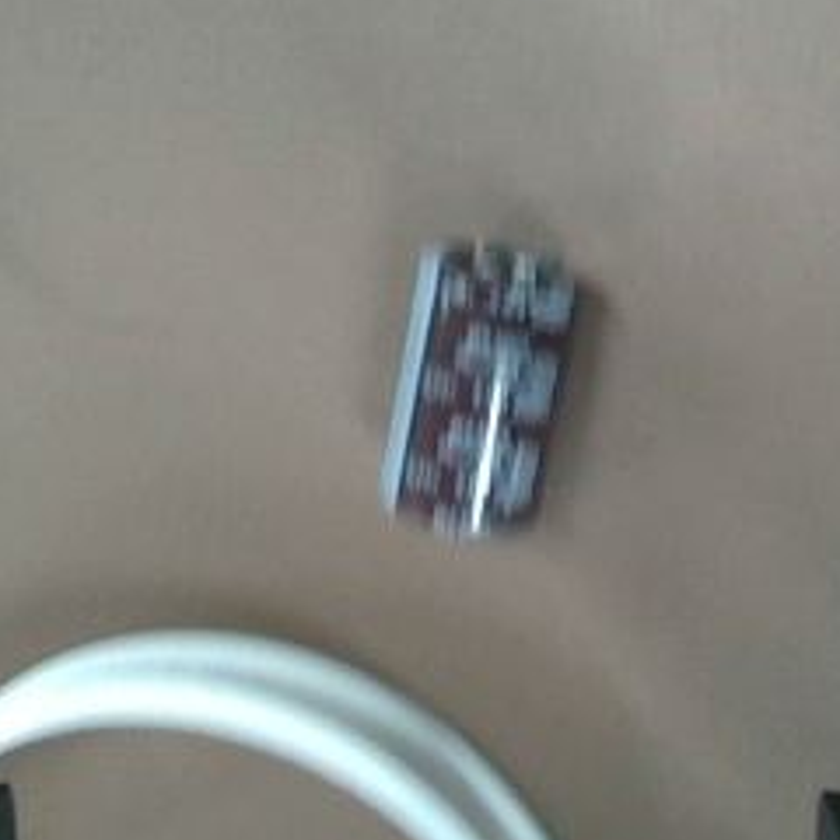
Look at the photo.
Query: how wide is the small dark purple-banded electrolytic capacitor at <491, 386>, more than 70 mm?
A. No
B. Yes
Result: A
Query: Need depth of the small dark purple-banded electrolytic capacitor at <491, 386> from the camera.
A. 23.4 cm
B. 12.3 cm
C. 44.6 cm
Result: A
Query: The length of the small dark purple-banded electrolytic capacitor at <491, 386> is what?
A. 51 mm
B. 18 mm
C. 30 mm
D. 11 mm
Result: A
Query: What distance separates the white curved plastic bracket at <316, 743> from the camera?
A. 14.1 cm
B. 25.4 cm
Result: B
